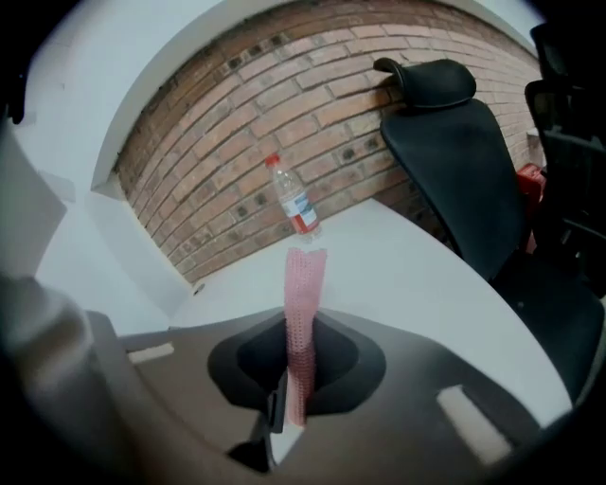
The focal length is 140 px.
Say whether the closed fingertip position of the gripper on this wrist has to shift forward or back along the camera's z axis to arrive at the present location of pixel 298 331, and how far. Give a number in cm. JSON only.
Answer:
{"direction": "back", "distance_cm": 2.1}

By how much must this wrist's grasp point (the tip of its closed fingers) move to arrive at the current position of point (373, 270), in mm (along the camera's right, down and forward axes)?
(115, -4, 96)

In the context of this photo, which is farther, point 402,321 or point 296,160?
point 296,160

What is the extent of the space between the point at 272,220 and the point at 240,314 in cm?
28.7

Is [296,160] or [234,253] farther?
[234,253]

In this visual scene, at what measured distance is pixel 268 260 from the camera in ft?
1.322

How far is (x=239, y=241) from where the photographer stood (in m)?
0.489

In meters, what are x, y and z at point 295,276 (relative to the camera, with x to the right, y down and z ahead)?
(-0.004, 0.024, 0.089)

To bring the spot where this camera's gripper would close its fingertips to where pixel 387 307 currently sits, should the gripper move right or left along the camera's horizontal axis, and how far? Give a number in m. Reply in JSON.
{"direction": "right", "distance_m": 0.108}

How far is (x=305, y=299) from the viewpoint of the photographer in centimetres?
8.5

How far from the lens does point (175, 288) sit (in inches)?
21.14

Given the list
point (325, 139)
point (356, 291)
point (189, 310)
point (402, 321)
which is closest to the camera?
point (402, 321)

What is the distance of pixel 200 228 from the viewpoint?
1.536 feet

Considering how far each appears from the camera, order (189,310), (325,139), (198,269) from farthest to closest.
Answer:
(198,269) > (189,310) > (325,139)

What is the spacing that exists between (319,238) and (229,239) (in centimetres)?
33.2

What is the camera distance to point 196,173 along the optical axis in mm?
380

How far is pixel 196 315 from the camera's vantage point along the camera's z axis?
336 millimetres

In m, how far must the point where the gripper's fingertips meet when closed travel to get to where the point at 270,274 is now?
0.246

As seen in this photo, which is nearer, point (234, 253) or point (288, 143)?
point (288, 143)

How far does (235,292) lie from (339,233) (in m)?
0.310

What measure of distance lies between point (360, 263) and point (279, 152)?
13.71 inches

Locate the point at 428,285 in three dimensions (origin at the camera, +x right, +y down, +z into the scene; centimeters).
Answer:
(15.2, 5.8, 13.6)

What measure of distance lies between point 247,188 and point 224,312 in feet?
1.132

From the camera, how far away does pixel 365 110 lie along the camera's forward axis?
11.67 inches

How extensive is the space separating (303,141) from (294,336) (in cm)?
42.0

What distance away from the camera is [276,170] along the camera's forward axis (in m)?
0.291

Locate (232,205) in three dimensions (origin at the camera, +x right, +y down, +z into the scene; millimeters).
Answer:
(-226, -107, 429)
